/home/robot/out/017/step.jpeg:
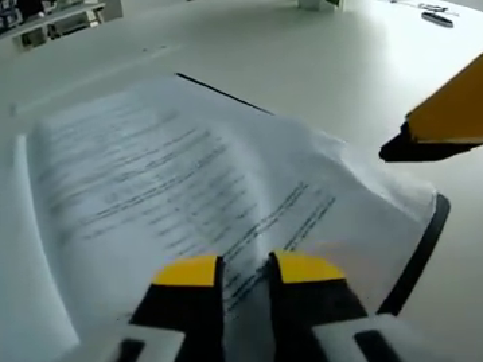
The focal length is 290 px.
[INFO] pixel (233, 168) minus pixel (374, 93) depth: -8 cm.
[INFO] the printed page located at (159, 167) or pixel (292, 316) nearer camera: Pixel (292, 316).
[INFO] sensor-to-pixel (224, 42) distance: 42 cm.
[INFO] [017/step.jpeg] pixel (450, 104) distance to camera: 8 cm.
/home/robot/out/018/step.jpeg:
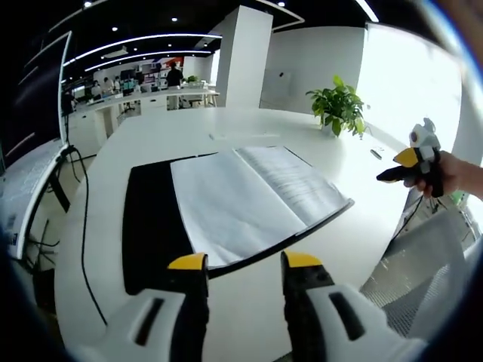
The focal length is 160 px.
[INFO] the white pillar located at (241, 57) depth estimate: 220 cm.
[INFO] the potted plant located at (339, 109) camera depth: 70 cm.
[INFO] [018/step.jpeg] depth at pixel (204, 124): 67 cm.
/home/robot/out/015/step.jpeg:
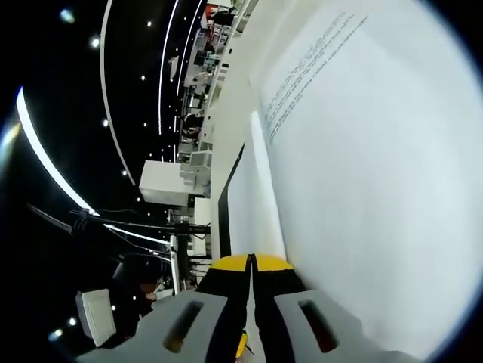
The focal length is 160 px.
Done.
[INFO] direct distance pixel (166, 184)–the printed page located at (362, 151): 456 cm.
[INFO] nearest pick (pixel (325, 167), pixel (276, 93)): Pixel (325, 167).
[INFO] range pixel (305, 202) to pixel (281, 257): 4 cm.
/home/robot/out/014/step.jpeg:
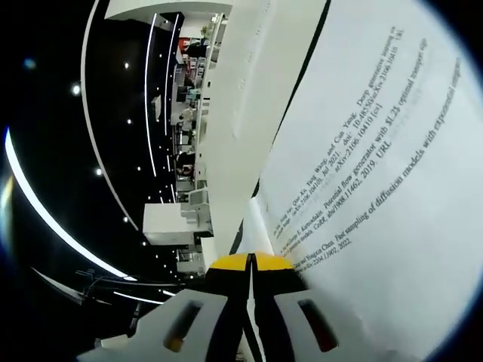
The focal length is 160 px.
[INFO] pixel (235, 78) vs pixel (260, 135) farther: Pixel (235, 78).
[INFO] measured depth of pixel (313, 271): 7 cm.
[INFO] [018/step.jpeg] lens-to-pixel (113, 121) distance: 216 cm.
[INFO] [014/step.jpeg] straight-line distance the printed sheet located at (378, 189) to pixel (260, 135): 12 cm.
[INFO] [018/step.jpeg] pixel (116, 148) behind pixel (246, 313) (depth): 29 cm.
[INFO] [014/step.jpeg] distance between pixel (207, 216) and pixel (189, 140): 264 cm.
